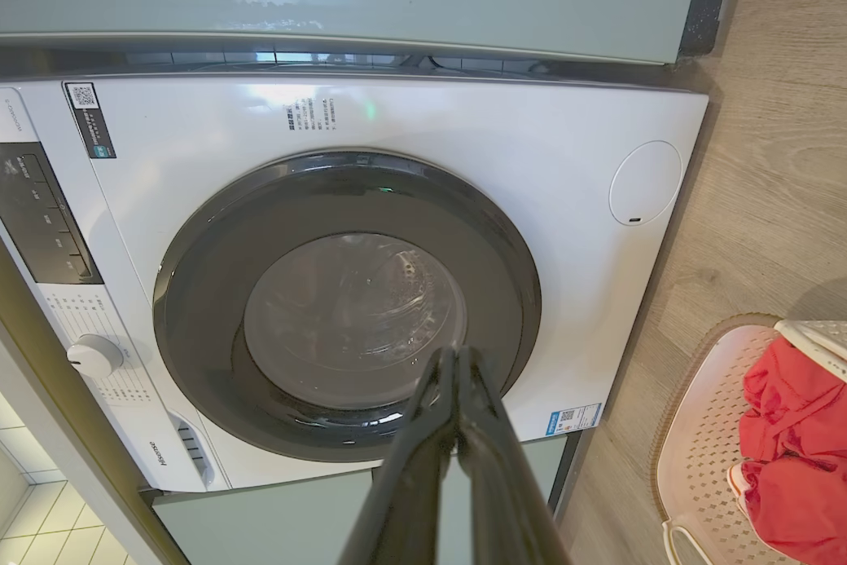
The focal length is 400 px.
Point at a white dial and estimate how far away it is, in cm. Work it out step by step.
Location: (94, 355)
Endpoints: (77, 339), (111, 373)
Apparent size = sqrt((111 - 77)**2 + (373 - 339)**2) = 48 px
Physical size ~ 5.6 cm
Depth = focal length * physical size / apparent size = 400 * 5.6 / 48 = 46.7 cm
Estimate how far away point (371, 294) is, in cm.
54.5
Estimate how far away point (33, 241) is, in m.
0.420
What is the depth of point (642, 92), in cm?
47.5
